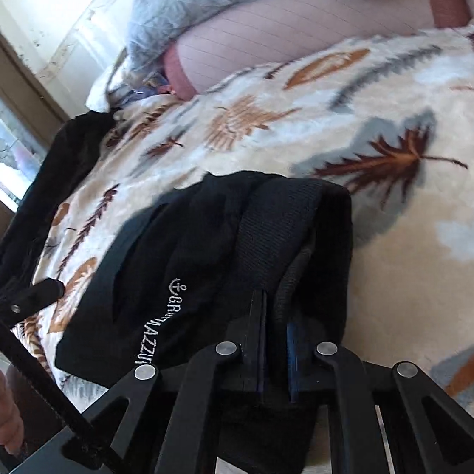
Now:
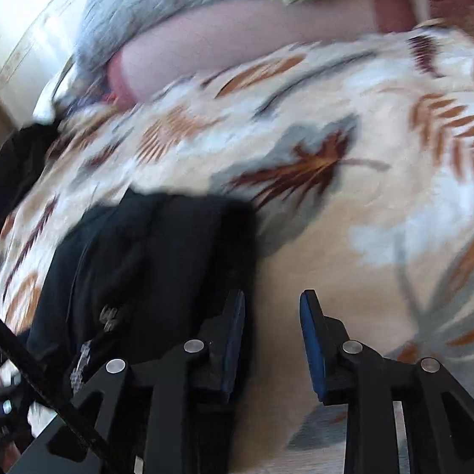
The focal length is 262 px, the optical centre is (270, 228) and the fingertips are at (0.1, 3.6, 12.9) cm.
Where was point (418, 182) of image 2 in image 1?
out of view
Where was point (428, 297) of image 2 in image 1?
out of view
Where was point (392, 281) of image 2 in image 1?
out of view
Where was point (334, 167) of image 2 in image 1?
[417, 163]
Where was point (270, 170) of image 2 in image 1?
[352, 164]
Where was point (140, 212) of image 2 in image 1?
[232, 189]
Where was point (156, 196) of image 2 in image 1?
[250, 174]
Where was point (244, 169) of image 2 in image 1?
[325, 161]
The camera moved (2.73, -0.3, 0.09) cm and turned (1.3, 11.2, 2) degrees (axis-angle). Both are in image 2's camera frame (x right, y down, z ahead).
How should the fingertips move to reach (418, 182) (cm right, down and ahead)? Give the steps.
Match in image 1: out of view, so can't triangulate
Depth ~ 16.8 cm
Right of the camera ~ 10.8 cm
Down from the camera ~ -3.3 cm
From the fingertips = (right, down, depth) - fingertips = (10.8, -3.3, 16.8) - (0.1, 3.6, 12.9) = (10.7, -6.9, 3.9) cm
Would the fingertips close on that exact spot? no
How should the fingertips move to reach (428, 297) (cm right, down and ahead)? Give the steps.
Match in image 1: out of view, so can't triangulate
Depth ~ 12.2 cm
Right of the camera ~ 8.7 cm
Down from the camera ~ 3.8 cm
From the fingertips = (right, down, depth) - fingertips = (8.7, 3.8, 12.2) - (0.1, 3.6, 12.9) = (8.6, 0.2, -0.7) cm
Would the fingertips close on that exact spot? no
